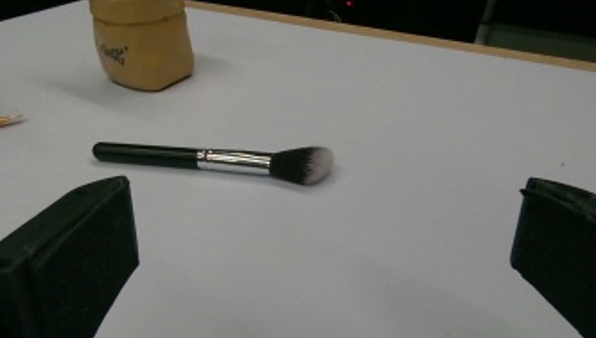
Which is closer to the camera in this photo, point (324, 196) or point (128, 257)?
point (128, 257)

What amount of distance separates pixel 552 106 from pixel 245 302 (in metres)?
0.280

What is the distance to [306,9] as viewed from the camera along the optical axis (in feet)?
5.467

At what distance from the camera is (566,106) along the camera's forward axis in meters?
0.304

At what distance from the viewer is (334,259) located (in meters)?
0.183

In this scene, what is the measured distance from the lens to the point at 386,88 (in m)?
0.334

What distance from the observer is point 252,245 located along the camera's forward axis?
190mm

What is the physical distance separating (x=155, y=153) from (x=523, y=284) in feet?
0.680

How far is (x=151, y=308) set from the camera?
0.162m

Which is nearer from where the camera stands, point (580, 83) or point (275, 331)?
point (275, 331)

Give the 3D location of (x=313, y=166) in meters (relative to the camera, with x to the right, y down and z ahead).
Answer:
(0.008, -0.001, 0.218)

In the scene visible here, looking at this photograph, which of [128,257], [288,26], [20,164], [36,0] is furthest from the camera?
[36,0]

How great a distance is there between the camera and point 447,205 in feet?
0.696

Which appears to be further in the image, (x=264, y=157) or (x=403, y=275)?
(x=264, y=157)

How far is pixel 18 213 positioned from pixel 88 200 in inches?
7.12

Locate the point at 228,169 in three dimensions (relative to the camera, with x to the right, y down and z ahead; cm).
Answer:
(-4.2, 0.1, 23.3)

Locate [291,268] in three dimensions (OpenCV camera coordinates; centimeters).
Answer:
(-0.3, 4.6, 17.8)

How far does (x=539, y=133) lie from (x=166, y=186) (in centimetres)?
25.0

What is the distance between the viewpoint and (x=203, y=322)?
0.157 meters

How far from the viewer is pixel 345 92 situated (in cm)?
32.8

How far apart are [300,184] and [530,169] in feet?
0.458

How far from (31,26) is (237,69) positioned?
12.77 inches

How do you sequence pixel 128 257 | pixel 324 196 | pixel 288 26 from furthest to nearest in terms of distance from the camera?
pixel 288 26 → pixel 324 196 → pixel 128 257
